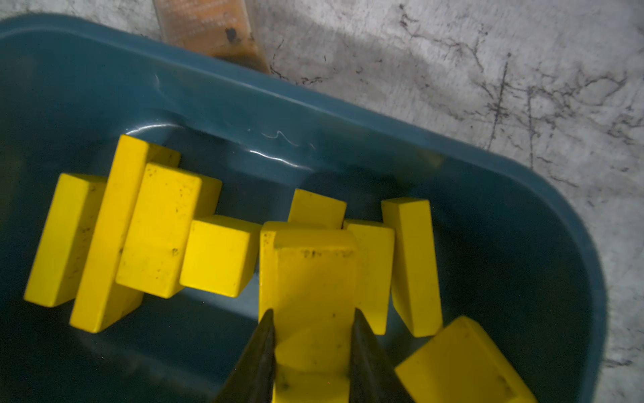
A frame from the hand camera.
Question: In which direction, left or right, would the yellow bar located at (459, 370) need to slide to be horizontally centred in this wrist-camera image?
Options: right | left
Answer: left

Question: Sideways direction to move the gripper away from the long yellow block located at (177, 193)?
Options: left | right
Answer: right

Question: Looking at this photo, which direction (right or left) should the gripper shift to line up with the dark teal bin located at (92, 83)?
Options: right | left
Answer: left

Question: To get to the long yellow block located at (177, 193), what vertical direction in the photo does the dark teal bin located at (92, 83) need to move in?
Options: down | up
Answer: down

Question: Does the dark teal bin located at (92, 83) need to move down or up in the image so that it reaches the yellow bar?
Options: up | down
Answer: down

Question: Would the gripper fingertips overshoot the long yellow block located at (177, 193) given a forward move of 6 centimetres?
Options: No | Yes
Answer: Yes

